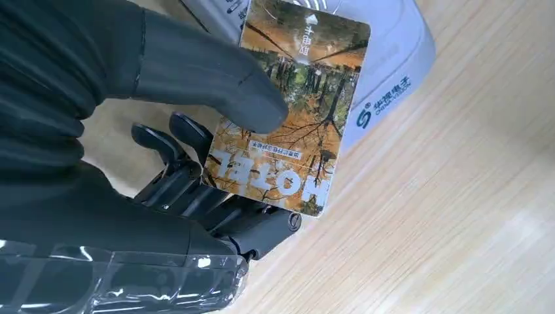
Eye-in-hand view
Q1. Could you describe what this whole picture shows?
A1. A black robotic hand holds a card printed with autumn trees and the word HOTEL. Behind the card is a white and grey device with a logo and Chinese characters on it. Everything is seen above a light wood-grain surface.

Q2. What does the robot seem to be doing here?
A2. Holding a hotel card over a white device

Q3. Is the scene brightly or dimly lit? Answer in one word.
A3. Brightly

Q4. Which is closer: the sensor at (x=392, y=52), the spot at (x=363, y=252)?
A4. the sensor at (x=392, y=52)

